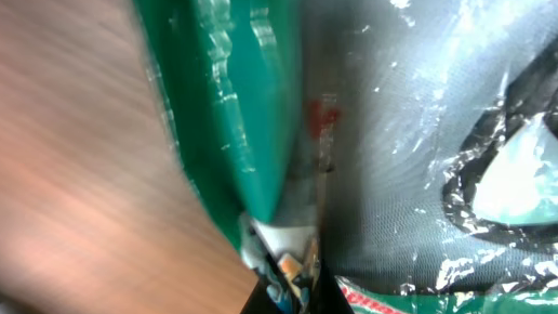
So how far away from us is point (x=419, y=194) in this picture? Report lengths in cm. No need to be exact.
10 centimetres.

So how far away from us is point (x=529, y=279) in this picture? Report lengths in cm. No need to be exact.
10 centimetres.

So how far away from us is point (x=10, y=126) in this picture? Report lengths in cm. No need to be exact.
14 centimetres.

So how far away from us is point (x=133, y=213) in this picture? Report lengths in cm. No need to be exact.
14 centimetres.

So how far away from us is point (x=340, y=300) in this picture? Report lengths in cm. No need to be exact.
7 centimetres.

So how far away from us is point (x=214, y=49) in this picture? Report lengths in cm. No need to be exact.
9 centimetres.

